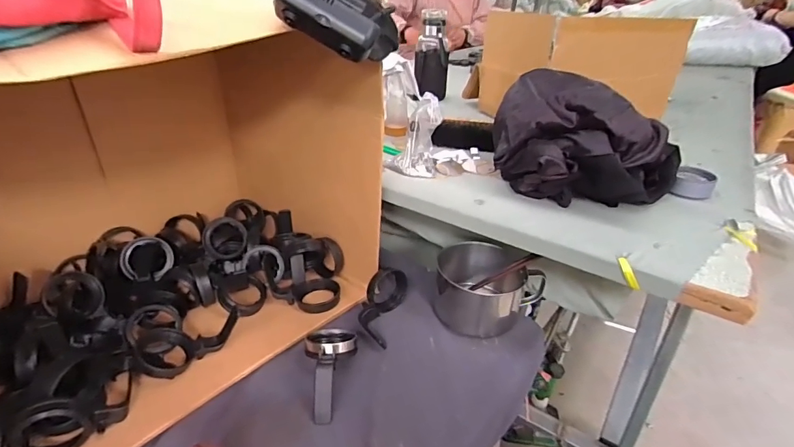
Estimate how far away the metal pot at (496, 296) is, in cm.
68.2
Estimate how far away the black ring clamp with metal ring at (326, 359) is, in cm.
56.7
